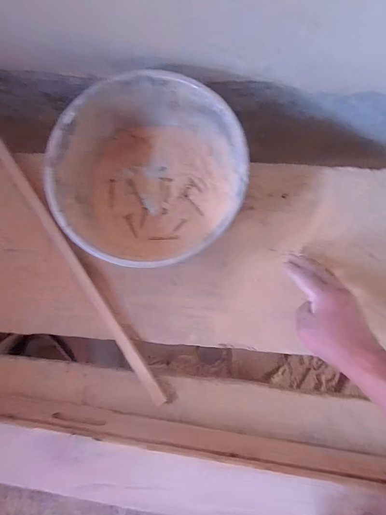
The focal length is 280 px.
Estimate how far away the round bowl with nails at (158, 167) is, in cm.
42.5
